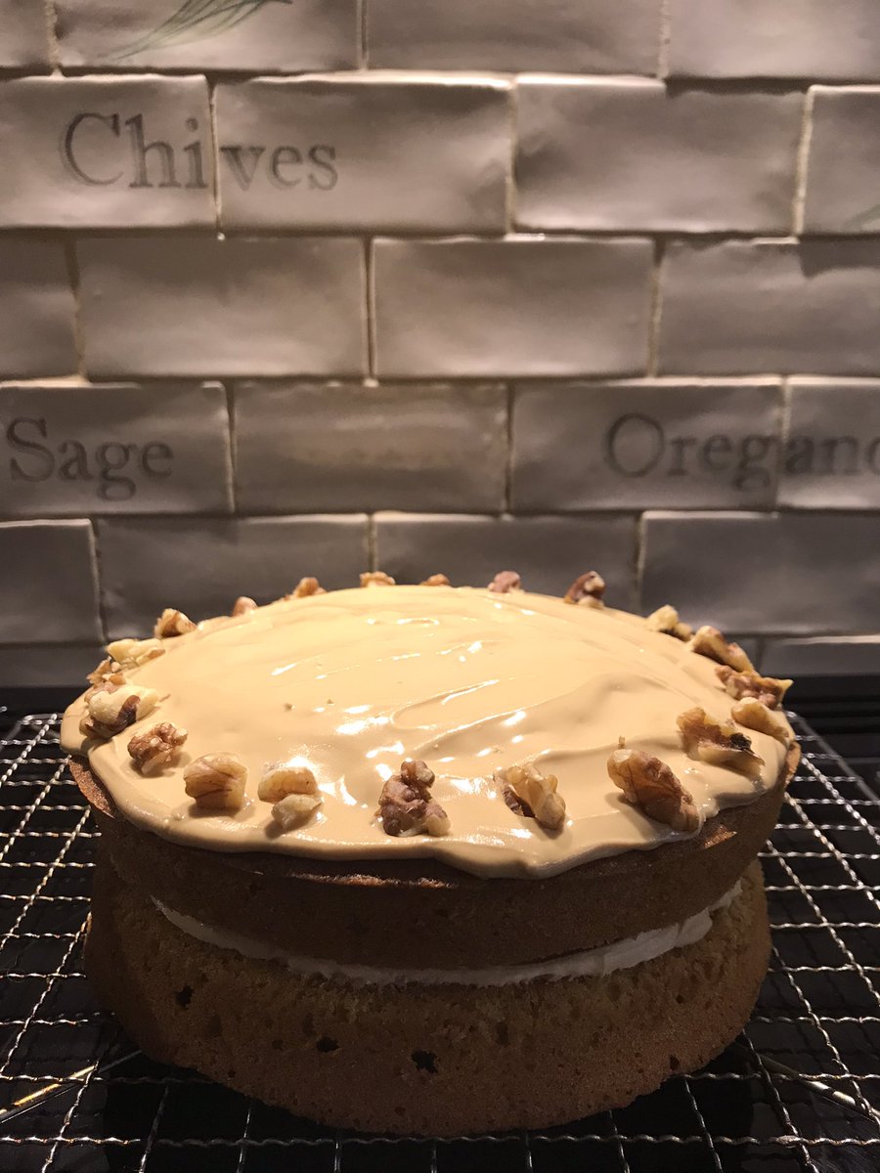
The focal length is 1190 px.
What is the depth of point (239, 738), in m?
0.330
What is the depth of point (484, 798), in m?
0.307
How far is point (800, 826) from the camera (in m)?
0.440
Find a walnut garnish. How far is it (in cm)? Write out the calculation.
Location: (652, 788)
Opposite edges: (612, 753), (698, 827)
Span in the image = sqrt((698 - 612)^2 + (827 - 753)^2) = 113 px
Real span ≈ 2.9 cm
Depth = focal length * real span / span in the image = 1190 * 2.9 / 113 = 30.5 cm
